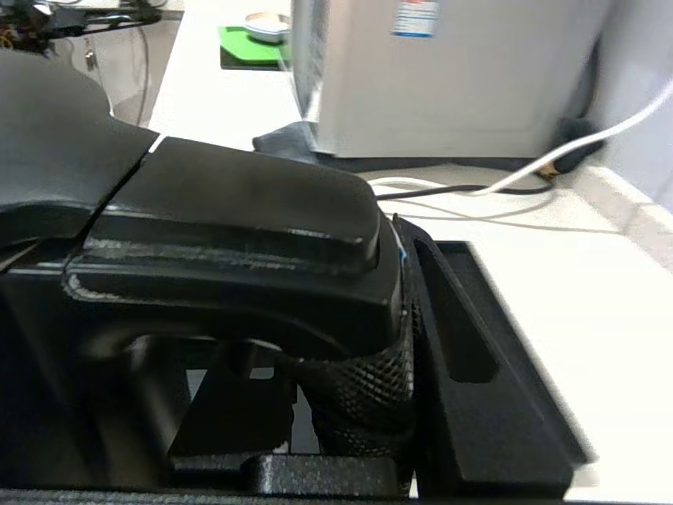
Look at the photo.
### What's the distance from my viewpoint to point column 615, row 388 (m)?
0.384 m.

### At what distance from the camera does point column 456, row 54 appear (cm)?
55.6 cm.

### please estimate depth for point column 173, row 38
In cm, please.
148.3 cm.

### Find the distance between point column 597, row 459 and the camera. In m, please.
0.329 m.

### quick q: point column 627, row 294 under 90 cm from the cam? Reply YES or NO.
YES.

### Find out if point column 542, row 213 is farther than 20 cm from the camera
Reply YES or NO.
YES.

